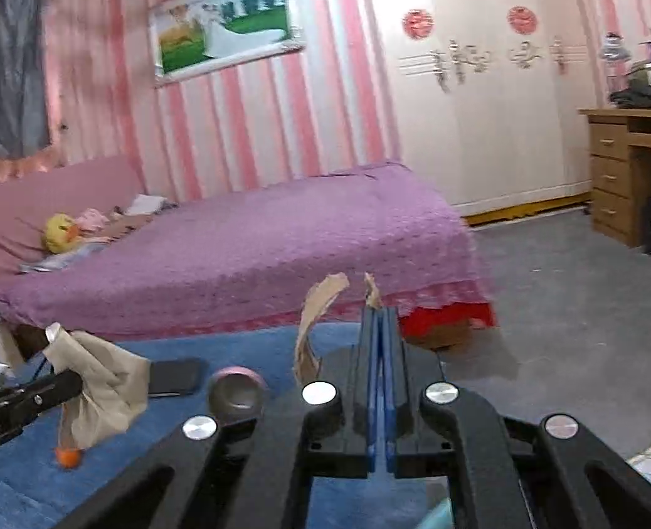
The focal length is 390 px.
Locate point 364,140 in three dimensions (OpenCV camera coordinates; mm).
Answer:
(293, -972, 2916)

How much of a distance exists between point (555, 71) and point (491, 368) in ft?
7.054

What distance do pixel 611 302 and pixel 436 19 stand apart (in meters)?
1.975

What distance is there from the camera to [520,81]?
212.1 centimetres

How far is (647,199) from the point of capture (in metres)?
1.421

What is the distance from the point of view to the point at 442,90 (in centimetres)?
218.8

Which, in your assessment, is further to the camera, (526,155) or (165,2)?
(165,2)

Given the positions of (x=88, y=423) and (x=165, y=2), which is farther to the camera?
(x=165, y=2)

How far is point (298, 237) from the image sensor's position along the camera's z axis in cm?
128.2

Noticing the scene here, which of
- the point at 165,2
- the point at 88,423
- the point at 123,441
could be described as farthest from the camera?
the point at 165,2

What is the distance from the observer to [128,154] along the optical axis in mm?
3043

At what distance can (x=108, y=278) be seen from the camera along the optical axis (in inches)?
52.25

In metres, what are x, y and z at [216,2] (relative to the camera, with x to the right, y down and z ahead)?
(-0.985, -2.092, 2.566)

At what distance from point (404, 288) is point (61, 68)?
9.295ft

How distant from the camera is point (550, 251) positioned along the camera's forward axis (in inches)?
71.18

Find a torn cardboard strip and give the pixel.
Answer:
[305, 325]

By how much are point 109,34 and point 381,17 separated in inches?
98.18

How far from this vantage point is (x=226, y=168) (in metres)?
3.052
